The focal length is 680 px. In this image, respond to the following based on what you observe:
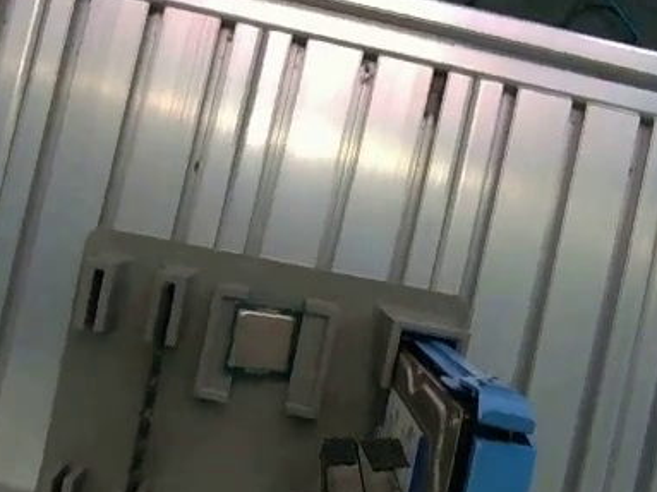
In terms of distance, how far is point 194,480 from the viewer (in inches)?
14.34

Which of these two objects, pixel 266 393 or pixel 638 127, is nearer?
pixel 266 393

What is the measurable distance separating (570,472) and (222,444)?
0.633 feet

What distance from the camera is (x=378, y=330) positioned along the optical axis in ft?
1.197

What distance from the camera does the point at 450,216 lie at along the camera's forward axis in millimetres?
377

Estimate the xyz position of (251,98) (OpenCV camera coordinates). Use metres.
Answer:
(-0.043, -0.081, 0.371)

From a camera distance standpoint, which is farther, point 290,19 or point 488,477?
point 290,19

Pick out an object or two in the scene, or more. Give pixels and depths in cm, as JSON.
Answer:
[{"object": "grey holder tray", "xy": [114, 475], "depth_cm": 36.0}, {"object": "small square chip", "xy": [263, 340], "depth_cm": 35.5}, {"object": "disk", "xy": [429, 414], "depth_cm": 25.6}]

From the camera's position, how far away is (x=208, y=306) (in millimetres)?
359

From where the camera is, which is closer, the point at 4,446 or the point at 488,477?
the point at 488,477

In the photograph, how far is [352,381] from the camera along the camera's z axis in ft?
1.199

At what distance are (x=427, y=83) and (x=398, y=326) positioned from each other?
13.7 centimetres

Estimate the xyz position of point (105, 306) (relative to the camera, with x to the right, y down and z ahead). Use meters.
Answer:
(-0.110, 0.030, 0.336)

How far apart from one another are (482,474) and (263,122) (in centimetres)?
22.2

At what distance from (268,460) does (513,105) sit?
23.6 cm

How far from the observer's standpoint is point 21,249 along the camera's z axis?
0.365 m

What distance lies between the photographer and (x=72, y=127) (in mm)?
362

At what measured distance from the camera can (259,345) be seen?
354 mm
